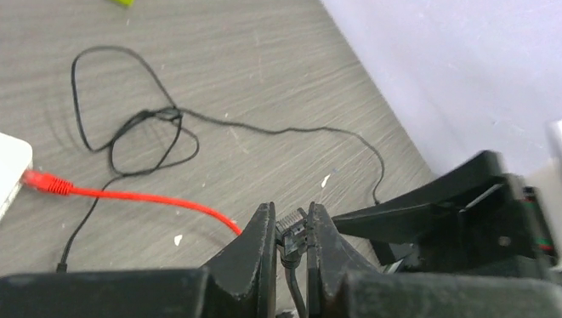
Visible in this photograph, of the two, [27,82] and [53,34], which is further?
[53,34]

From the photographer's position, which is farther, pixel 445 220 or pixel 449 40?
pixel 449 40

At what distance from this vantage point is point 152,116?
39.7cm

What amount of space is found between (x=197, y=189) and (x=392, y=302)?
37.4 centimetres

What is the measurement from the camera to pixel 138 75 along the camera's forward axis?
1.346ft

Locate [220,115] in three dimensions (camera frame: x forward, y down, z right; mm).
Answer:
(455, -53, -73)

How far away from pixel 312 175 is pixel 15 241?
334mm

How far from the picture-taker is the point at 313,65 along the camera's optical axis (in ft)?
2.040

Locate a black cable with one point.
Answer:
(296, 234)

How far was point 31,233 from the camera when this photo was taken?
289mm

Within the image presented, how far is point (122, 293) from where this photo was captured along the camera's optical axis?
0.108 ft

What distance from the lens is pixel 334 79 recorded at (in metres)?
0.644

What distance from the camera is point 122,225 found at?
0.332 metres

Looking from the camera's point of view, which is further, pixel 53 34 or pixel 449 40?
pixel 449 40

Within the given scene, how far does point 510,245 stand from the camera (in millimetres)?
196

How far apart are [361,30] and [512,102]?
30.8 centimetres

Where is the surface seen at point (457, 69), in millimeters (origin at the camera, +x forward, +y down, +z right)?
(651, -161, 319)

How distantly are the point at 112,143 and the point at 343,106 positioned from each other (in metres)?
0.384
